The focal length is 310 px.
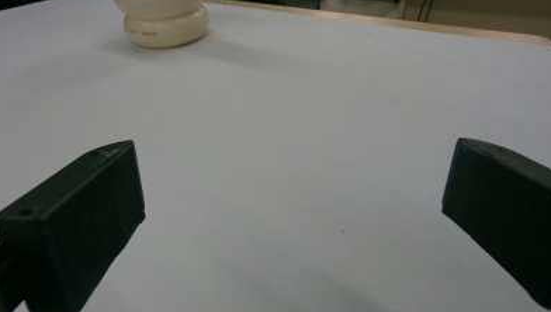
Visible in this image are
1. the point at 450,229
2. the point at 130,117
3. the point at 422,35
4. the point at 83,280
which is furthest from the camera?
the point at 422,35

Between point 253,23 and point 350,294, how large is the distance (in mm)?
390

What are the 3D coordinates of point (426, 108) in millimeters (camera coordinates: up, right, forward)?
(36, 115, 232)

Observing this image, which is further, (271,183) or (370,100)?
(370,100)

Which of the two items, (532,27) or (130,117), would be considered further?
(532,27)

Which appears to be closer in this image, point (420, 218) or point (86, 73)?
point (420, 218)

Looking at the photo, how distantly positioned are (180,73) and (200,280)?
227 millimetres

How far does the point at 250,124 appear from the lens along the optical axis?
0.751 feet

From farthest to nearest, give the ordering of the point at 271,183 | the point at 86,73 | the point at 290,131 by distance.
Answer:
the point at 86,73 > the point at 290,131 > the point at 271,183

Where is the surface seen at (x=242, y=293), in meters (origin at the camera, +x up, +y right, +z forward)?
(-0.058, -0.014, 0.128)

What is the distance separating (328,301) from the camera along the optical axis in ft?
0.406

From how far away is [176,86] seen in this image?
11.14 inches

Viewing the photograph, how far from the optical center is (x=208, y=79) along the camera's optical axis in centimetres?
29.2

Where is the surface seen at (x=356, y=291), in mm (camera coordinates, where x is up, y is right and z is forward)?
(-56, 33, 126)

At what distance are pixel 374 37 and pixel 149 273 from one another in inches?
13.46

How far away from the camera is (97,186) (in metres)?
0.070

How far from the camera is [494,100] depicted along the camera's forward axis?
23.8 centimetres

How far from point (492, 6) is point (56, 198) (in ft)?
5.037

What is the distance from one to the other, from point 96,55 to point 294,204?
32.9 centimetres

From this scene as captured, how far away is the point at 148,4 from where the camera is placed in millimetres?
322

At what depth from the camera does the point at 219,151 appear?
0.205 m

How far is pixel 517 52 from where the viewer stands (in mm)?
307

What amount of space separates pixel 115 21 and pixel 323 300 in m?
0.504
